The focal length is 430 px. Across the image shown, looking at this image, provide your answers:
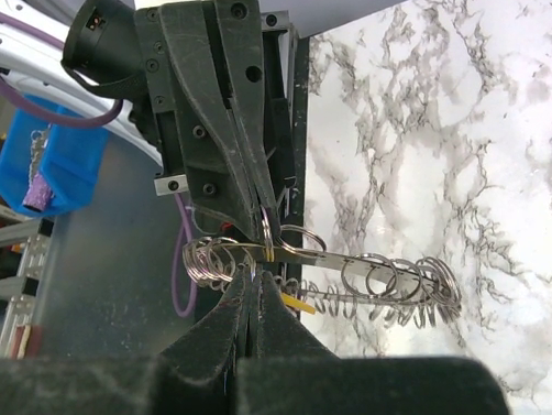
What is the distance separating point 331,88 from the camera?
0.605 metres

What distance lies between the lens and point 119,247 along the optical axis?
70.2cm

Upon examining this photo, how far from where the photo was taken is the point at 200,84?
198 millimetres

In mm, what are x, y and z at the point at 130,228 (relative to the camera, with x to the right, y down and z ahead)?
(-239, 34, 706)

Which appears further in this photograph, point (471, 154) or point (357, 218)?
point (357, 218)

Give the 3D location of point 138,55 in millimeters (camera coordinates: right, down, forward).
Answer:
(-88, -97, 278)

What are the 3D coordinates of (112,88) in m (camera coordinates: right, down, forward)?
(-0.109, -0.079, 0.288)

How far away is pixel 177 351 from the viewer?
0.081m

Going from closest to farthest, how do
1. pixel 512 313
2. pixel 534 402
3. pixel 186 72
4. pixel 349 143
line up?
pixel 186 72 < pixel 534 402 < pixel 512 313 < pixel 349 143

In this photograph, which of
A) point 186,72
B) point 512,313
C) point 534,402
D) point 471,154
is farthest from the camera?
point 471,154

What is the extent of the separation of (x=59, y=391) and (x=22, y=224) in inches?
37.17

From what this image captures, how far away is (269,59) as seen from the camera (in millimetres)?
234

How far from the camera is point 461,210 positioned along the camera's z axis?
1.471ft

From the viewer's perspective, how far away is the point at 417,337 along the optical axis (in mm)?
422

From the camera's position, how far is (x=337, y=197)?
532mm

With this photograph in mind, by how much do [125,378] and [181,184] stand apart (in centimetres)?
21.2

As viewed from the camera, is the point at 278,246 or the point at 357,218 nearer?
the point at 278,246

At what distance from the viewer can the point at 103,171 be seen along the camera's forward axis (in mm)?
809

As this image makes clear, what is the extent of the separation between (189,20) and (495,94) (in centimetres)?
39.7

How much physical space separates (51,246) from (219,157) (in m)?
0.716

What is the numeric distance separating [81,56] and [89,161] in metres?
0.563

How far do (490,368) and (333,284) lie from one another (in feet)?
0.579

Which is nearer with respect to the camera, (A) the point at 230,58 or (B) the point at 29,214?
(A) the point at 230,58
